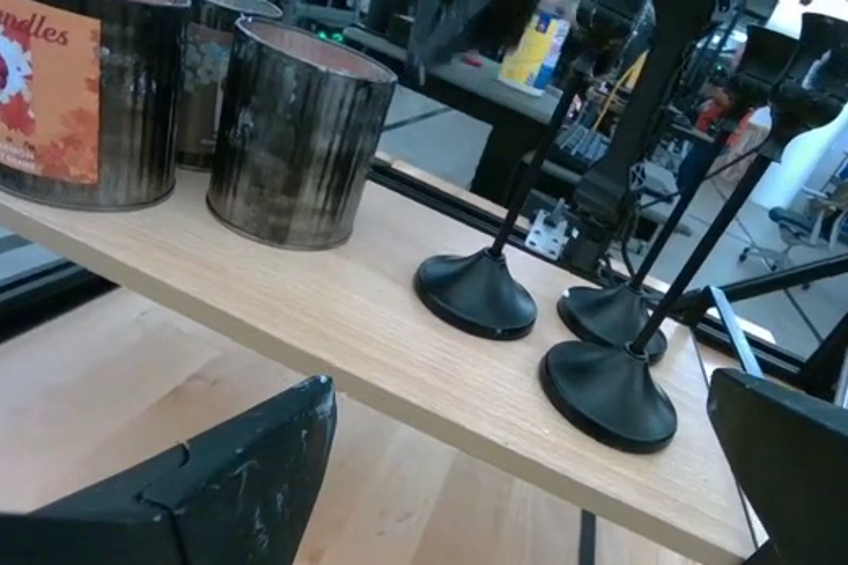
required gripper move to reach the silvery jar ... 86 millimetres to the left, 43 millimetres up, 143 millimetres forward.
